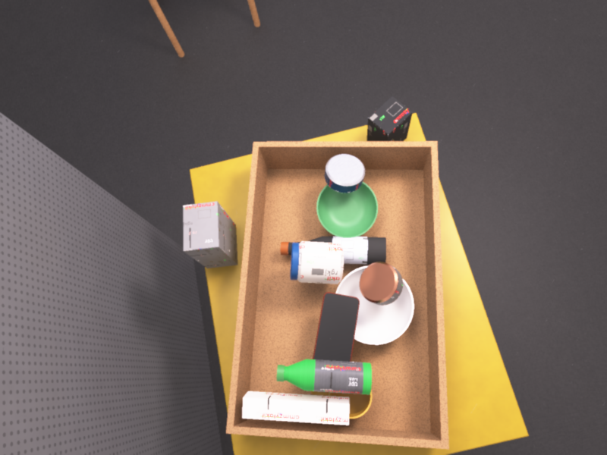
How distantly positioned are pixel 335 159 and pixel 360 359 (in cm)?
43.1

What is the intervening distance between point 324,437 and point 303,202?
1.689 feet

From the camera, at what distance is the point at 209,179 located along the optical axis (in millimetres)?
1146

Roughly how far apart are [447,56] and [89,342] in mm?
1783

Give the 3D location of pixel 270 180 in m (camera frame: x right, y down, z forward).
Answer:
(-0.081, -0.116, 1.125)

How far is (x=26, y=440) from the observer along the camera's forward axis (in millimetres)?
702

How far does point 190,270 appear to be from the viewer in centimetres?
174.9

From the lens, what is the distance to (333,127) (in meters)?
1.945

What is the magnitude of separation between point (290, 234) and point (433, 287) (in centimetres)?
34.5

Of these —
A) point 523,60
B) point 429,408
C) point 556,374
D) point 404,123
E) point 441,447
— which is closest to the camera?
point 441,447

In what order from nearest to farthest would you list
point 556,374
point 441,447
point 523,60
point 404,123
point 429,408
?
point 441,447, point 429,408, point 404,123, point 556,374, point 523,60

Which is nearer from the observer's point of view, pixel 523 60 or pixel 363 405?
pixel 363 405

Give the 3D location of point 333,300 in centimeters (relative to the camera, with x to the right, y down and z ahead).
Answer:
(6.1, 14.8, 93.3)

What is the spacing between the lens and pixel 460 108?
75.29 inches

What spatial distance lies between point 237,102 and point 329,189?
3.803 feet

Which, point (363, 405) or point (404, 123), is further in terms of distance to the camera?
point (404, 123)

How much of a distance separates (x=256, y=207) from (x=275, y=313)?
0.240 meters

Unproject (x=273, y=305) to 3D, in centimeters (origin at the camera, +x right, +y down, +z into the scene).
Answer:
(-6.7, 17.4, 103.1)

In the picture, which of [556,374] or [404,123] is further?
[556,374]

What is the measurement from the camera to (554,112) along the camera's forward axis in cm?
186.4

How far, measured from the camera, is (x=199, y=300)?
1771 millimetres

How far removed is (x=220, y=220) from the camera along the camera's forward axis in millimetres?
956

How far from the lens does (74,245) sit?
38.41 inches
